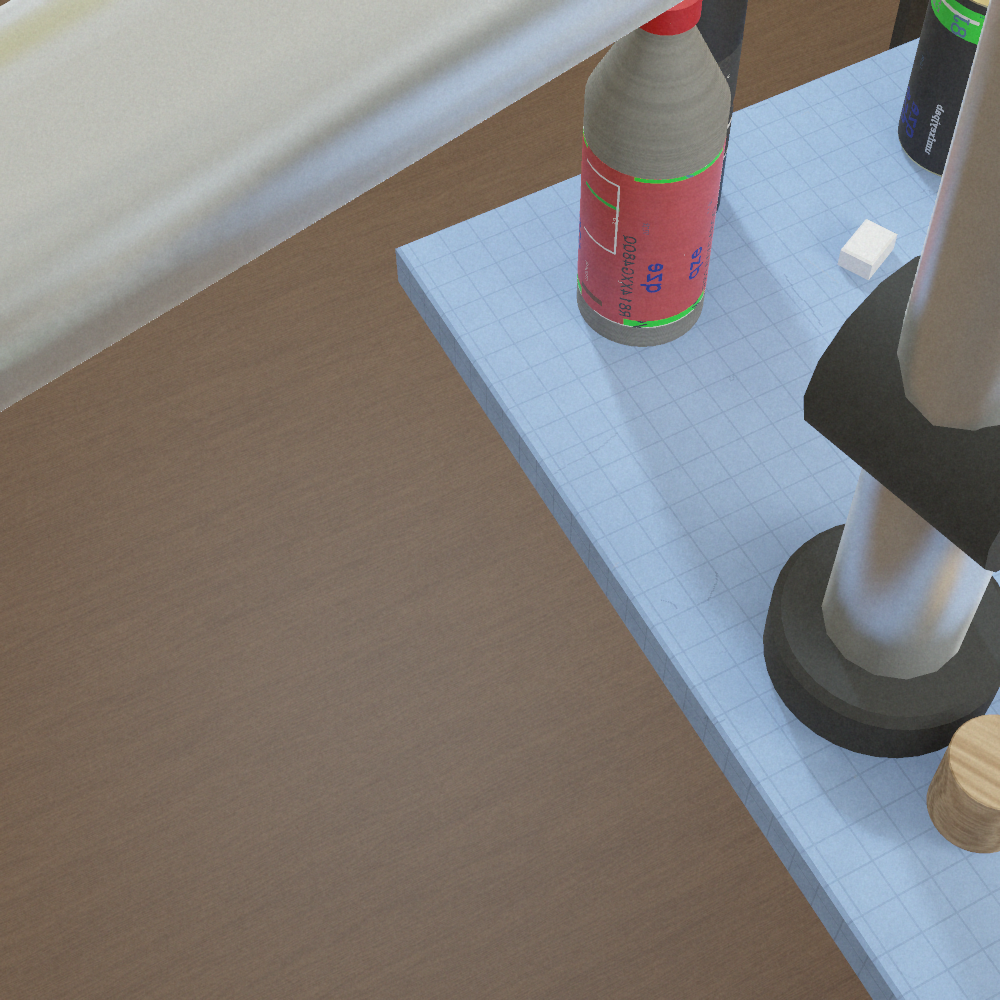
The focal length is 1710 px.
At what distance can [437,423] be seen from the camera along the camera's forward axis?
1958mm

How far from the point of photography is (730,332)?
0.857 meters

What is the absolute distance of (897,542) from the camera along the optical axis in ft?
2.079

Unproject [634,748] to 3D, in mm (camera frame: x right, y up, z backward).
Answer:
(136, -252, -1730)

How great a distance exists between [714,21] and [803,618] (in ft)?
0.902

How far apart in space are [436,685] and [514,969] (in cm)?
31.0

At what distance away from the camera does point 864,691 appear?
27.81 inches

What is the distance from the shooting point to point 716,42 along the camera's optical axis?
0.788 metres

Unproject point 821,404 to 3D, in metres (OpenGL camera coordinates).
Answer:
(0.113, 0.034, -0.602)

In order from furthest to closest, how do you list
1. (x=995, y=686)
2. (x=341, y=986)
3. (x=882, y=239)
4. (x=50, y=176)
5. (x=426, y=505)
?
(x=426, y=505) > (x=341, y=986) > (x=882, y=239) > (x=995, y=686) > (x=50, y=176)

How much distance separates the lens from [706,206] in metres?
0.784

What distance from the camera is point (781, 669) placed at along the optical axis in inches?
28.55

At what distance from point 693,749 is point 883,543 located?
1116 millimetres

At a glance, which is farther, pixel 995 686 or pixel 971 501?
pixel 995 686

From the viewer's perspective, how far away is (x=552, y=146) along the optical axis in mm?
2200

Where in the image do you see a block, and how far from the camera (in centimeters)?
(867,249), 86.9 centimeters

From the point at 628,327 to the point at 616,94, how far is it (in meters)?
0.140

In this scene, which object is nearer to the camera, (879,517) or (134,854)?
(879,517)
